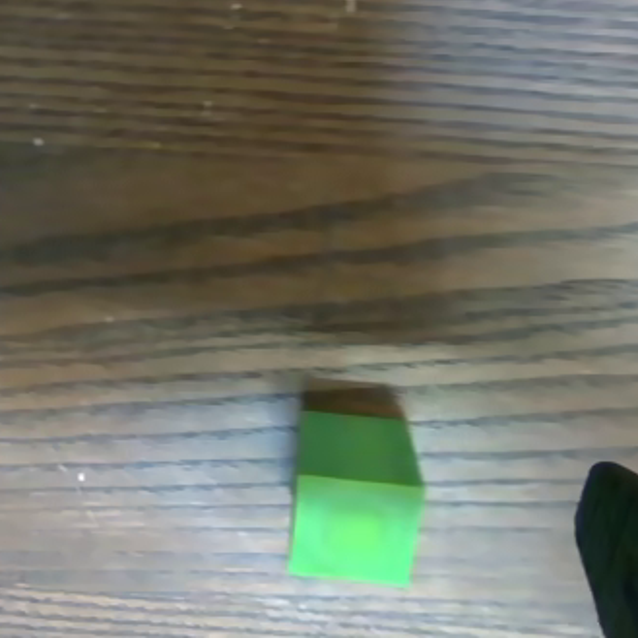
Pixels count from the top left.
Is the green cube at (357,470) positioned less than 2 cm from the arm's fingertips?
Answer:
no
